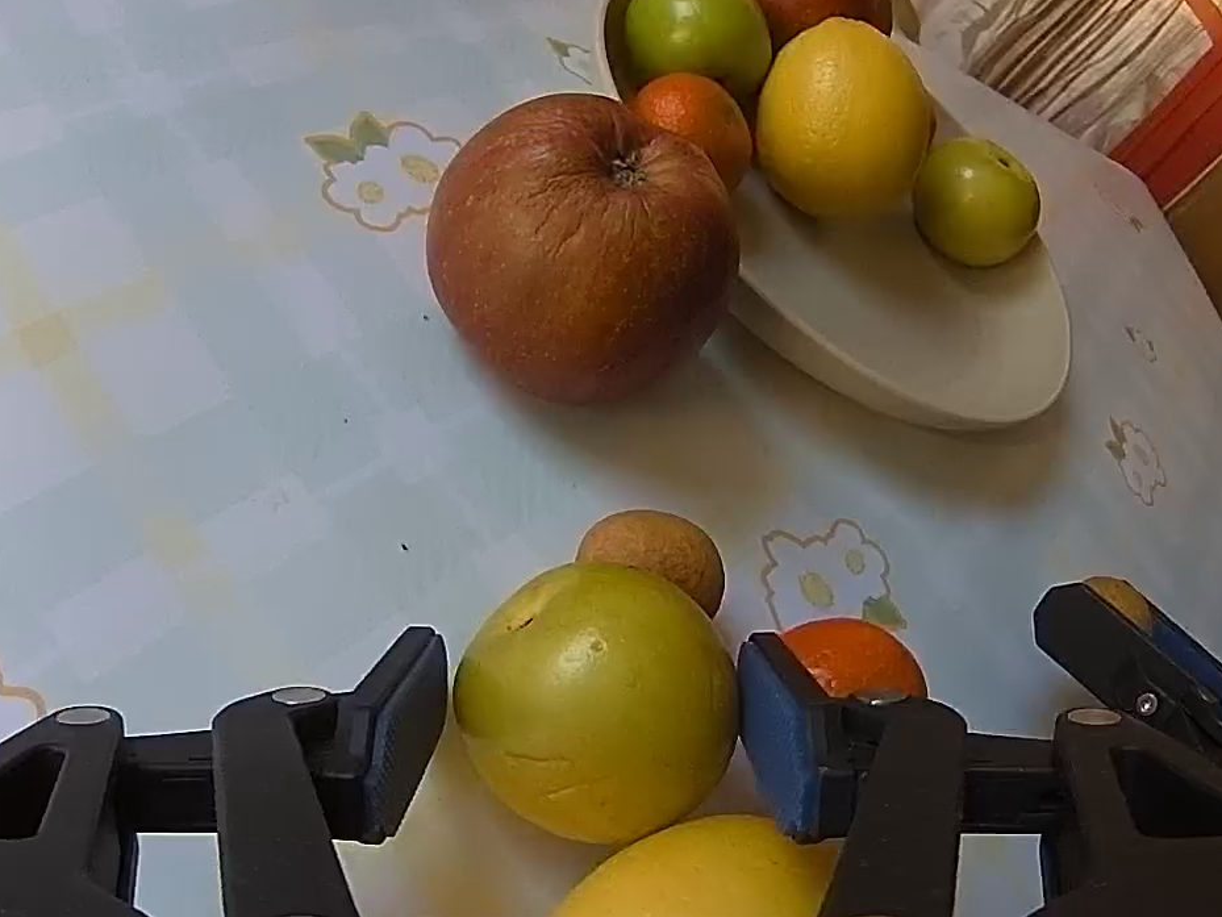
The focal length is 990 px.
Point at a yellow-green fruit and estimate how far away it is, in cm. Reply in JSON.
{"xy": [595, 701], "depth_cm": 13.3}
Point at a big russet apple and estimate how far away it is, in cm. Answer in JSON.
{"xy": [582, 247], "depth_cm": 18.3}
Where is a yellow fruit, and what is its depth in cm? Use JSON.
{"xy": [700, 872], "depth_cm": 12.5}
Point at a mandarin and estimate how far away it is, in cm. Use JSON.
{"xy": [851, 662], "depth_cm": 17.9}
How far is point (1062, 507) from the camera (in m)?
0.309
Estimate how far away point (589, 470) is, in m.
0.216
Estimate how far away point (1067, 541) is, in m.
0.299
